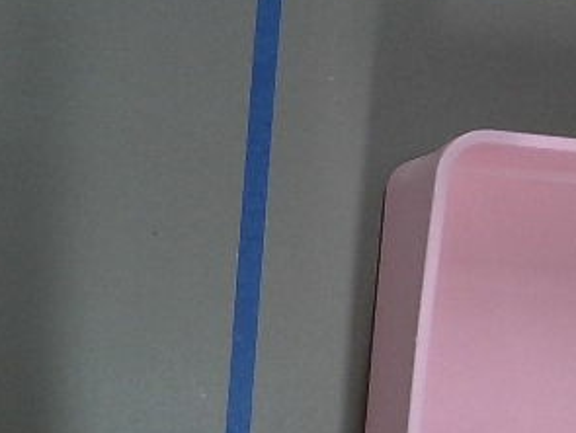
Operator: Compute the depth of point (551,98) in camera coordinates.
Robot: Approximately 38.9 cm
Operator: Depth to point (245,389), please.
Robot: Approximately 38.1 cm
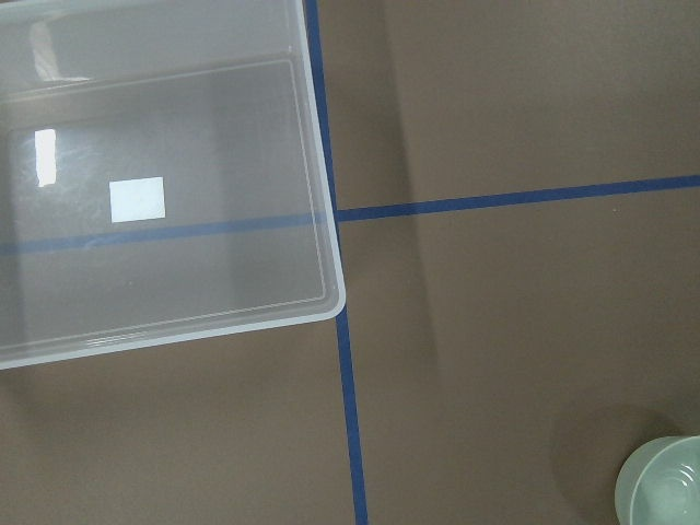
Operator: Compute the depth of point (468,232) in camera coordinates.
Robot: Approximately 43.2 cm
Operator: Depth to point (642,302), please.
Robot: Approximately 42.8 cm
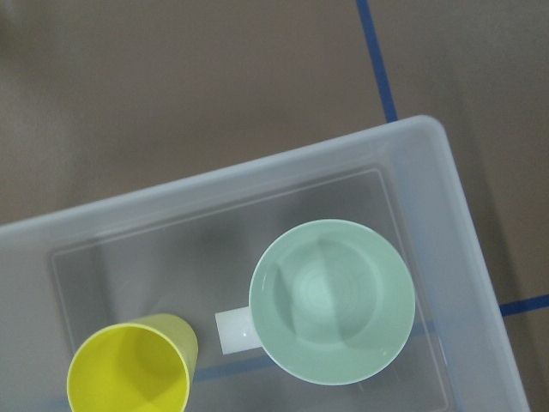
Operator: Compute the depth of point (135,154) in camera coordinates.
Robot: Approximately 34.6 cm
Operator: Depth to point (426,47), please.
Robot: Approximately 34.8 cm
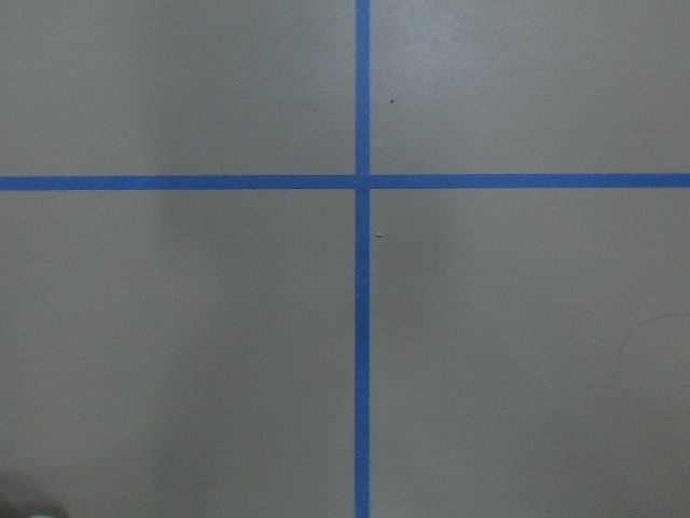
Operator: Compute the depth of point (28,98) in camera coordinates.
Robot: Approximately 35.6 cm
Operator: Depth to point (507,42), please.
Robot: Approximately 34.9 cm
